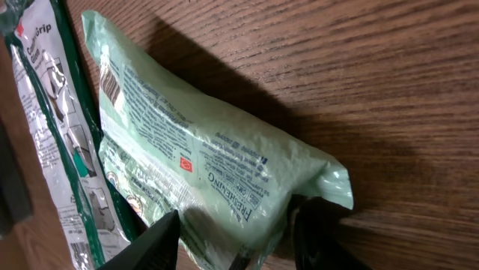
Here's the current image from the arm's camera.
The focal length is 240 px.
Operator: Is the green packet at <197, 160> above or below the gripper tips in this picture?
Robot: above
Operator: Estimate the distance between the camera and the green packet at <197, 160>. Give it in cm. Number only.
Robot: 8.3
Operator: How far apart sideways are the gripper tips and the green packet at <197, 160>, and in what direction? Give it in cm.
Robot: left: 1.3
